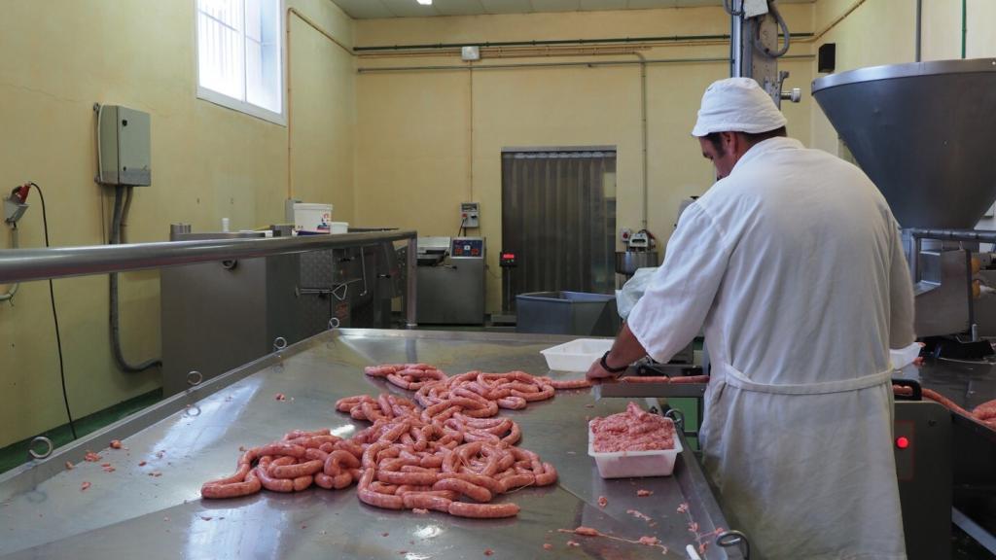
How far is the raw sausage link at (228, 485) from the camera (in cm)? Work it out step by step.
Edge pixels: (202, 498), (259, 478)
Real span: about 11.4 cm
Span in the image = sqrt((259 - 202)^2 + (498 - 478)^2) = 60 px
Focal length: about 750 px
Distance from the camera = focal length * real span / span in the image = 750 * 11.4 / 60 = 142.5 cm
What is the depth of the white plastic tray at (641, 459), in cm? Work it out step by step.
Edge pixels: (587, 438), (682, 449)
Real span: about 19.4 cm
Span in the image = sqrt((682 - 587)^2 + (449 - 438)^2) = 96 px
Distance from the camera = focal length * real span / span in the image = 750 * 19.4 / 96 = 151.6 cm
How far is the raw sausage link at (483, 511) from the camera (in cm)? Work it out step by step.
Edge pixels: (447, 509), (519, 511)
Real span: about 13.0 cm
Span in the image = sqrt((519 - 447)^2 + (511 - 509)^2) = 72 px
Distance from the camera = focal length * real span / span in the image = 750 * 13.0 / 72 = 135.4 cm
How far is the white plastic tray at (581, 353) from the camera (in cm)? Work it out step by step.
Edge pixels: (540, 351), (607, 351)
Real span: about 22.1 cm
Span in the image = 607 - 540 = 67 px
Distance from the camera = focal length * real span / span in the image = 750 * 22.1 / 67 = 247.4 cm
